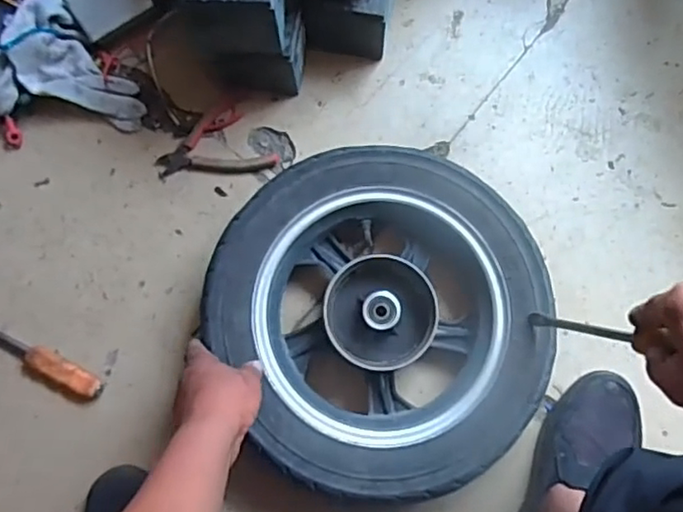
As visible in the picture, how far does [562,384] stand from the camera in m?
0.71

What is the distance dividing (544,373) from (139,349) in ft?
1.48

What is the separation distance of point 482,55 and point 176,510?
25.15 inches

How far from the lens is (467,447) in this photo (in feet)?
2.07

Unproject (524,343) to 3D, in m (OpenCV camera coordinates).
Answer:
(0.192, 0.091, 0.648)

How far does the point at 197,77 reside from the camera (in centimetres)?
77.4

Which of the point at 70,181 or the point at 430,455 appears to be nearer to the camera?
the point at 430,455

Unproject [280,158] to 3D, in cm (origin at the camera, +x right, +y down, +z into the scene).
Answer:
(-7.6, -12.2, 76.7)

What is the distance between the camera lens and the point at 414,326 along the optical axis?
69.1 cm

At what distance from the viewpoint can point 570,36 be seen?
2.591ft

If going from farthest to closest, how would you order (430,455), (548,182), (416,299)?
1. (548,182)
2. (416,299)
3. (430,455)

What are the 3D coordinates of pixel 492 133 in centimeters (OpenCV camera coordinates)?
(19.1, -15.6, 76.9)

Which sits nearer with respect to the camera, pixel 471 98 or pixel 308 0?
pixel 308 0

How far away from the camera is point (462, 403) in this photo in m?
0.65

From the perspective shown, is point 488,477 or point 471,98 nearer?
point 488,477

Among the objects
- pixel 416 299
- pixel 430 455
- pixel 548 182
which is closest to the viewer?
pixel 430 455

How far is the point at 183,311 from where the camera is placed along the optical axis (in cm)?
73.4

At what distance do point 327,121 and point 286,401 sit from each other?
1.138 feet

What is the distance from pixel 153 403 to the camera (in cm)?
71.1

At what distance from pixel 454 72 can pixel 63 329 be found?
1.866 feet

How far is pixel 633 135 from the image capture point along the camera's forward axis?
0.76 metres

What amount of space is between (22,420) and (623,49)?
2.805 feet

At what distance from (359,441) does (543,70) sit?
515mm
